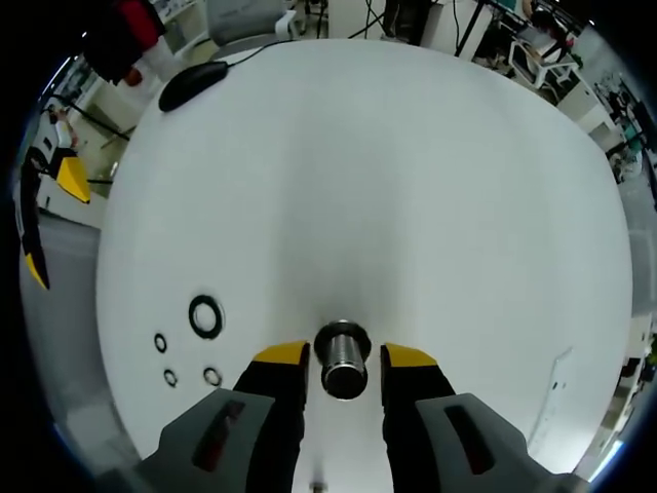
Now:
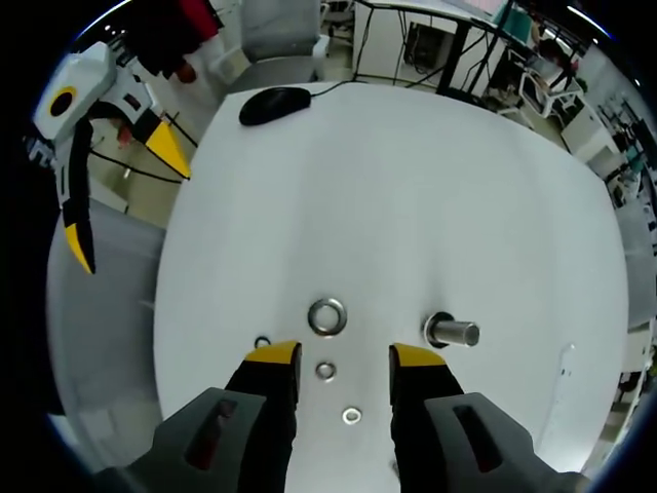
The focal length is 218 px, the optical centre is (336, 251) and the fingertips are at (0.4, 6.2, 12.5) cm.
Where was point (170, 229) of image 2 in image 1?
[103, 229]
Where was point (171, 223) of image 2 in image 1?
[104, 223]
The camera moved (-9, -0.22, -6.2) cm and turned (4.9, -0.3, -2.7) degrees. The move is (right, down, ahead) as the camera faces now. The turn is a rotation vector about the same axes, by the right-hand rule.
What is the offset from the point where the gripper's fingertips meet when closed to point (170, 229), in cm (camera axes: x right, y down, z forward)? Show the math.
Same point in image 1: (103, 229)
Lens distortion: too large to triangulate
Depth by eye ~ 22.4 cm
Right of the camera ~ -21.6 cm
Down from the camera ~ -2.9 cm
Offset = (right, down, depth) - fingertips = (-21.6, -2.9, 22.4) - (0.4, 6.2, 12.5) = (-22.0, -9.1, 9.9) cm
Would closing now pinch that exact spot? no
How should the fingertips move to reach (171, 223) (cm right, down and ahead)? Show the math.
Same point in image 1: (104, 223)
Lens distortion: too large to triangulate
Depth by eye ~ 22.6 cm
Right of the camera ~ -21.7 cm
Down from the camera ~ -3.7 cm
Offset = (right, down, depth) - fingertips = (-21.7, -3.7, 22.6) - (0.4, 6.2, 12.5) = (-22.1, -9.9, 10.1) cm
Would closing now pinch that exact spot? no
